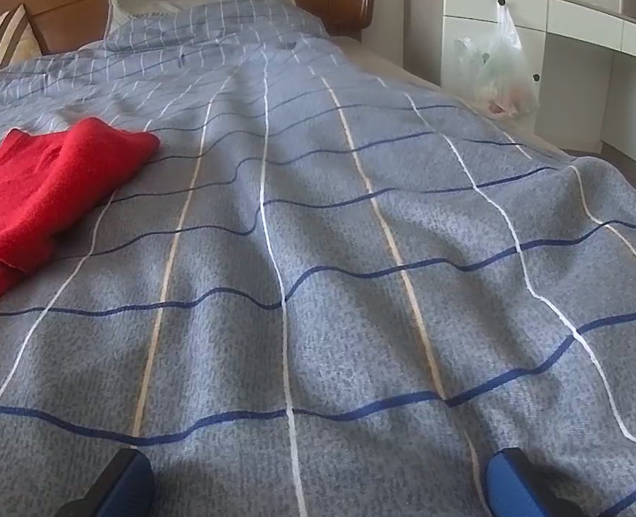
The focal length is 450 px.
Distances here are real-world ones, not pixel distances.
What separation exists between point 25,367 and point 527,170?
0.733ft

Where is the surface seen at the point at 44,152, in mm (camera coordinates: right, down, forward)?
(-208, -90, 295)

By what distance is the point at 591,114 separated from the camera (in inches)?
74.06

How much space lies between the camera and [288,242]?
0.551 ft

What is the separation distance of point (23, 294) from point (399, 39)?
6.272 feet

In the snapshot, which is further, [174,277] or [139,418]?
[174,277]

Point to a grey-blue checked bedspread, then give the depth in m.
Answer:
[384,282], 0.145 m

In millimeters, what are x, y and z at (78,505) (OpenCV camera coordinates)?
(-48, 47, 70)

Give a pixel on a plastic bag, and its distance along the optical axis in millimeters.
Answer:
(504,63), 1337 millimeters

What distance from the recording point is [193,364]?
0.410 feet

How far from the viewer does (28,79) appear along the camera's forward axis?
1.007 metres

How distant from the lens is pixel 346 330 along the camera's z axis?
12.6 centimetres

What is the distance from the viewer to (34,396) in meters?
0.112

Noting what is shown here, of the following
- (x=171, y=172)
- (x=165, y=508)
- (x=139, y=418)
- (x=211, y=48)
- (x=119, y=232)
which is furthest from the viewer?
(x=211, y=48)

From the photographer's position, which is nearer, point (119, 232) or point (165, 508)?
point (165, 508)

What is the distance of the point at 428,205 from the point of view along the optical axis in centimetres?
18.0

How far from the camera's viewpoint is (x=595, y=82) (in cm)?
178.7

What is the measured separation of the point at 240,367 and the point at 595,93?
7.749 feet

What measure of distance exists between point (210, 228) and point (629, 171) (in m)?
2.293

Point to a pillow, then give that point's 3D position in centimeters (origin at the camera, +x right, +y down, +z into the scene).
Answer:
(128,8), at (-64.2, -89.9, 129.6)
